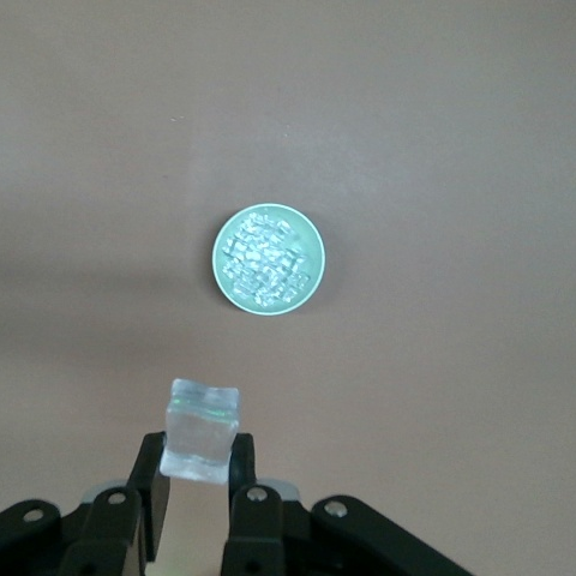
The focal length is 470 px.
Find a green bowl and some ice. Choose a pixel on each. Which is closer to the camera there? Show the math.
Green bowl: at (306, 240), depth ≈ 57.9 cm
Ice: at (203, 413), depth ≈ 15.3 cm
Depths: 15.3 < 57.9
Closer: ice
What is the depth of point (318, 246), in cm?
56.3
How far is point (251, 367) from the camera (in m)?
0.633
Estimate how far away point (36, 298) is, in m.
0.618
